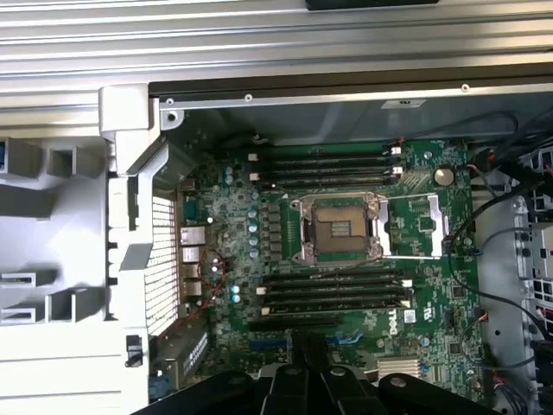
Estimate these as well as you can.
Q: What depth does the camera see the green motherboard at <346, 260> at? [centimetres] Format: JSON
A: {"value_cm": 35.8}
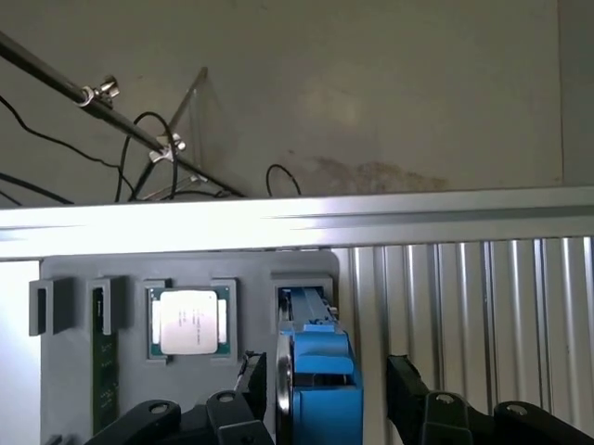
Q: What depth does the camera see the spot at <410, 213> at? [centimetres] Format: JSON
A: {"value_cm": 26.9}
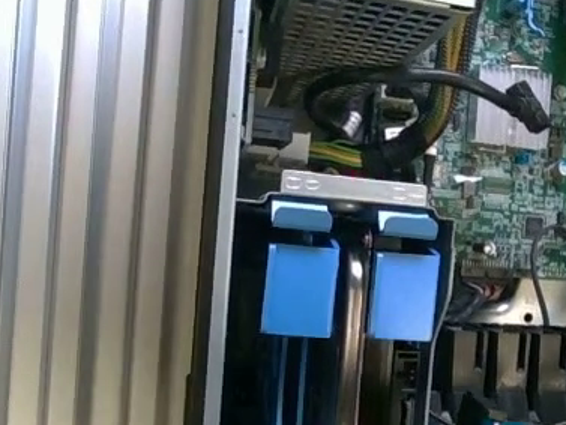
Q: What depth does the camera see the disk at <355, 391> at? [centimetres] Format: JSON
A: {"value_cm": 17.9}
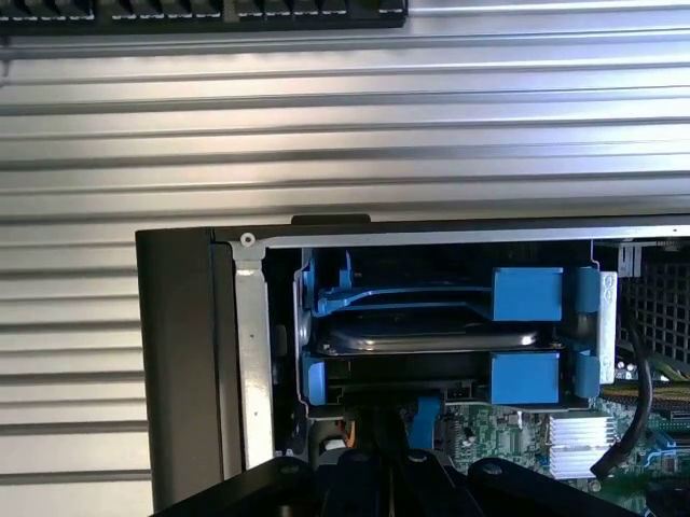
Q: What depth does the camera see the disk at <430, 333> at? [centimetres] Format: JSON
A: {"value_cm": 17.1}
